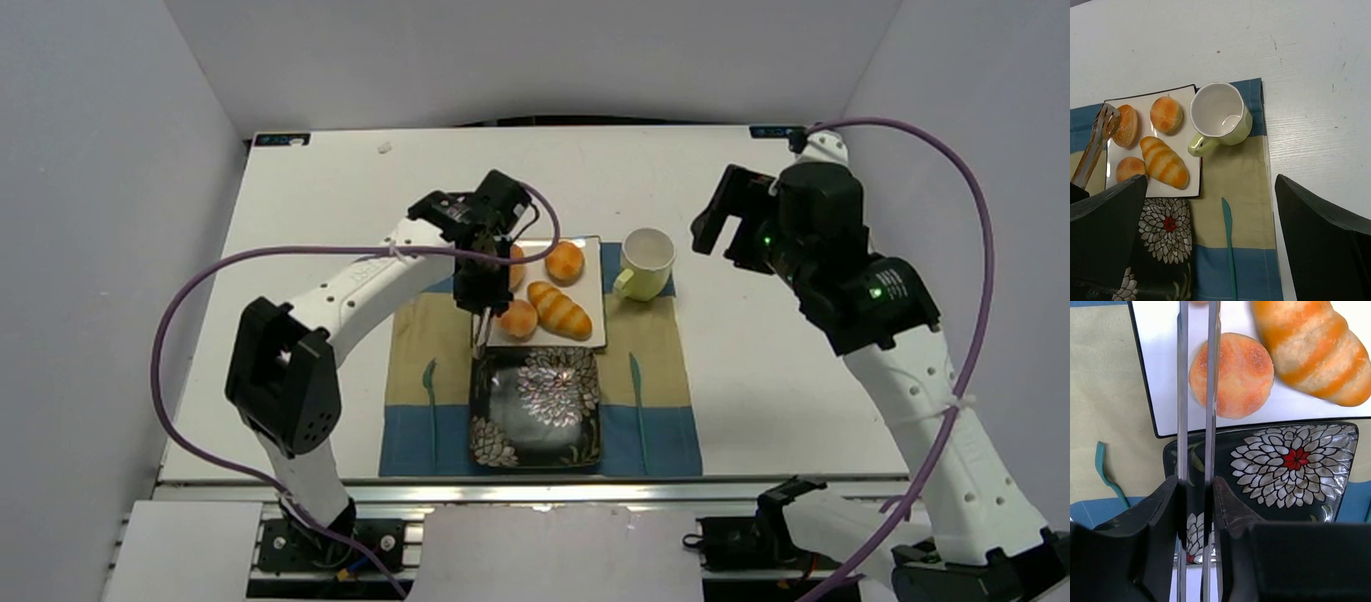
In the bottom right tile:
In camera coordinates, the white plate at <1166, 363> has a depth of 20.1 centimetres.
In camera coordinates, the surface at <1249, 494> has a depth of 11.1 centimetres.
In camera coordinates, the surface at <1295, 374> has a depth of 19.6 centimetres.
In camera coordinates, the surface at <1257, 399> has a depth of 19.8 centimetres.
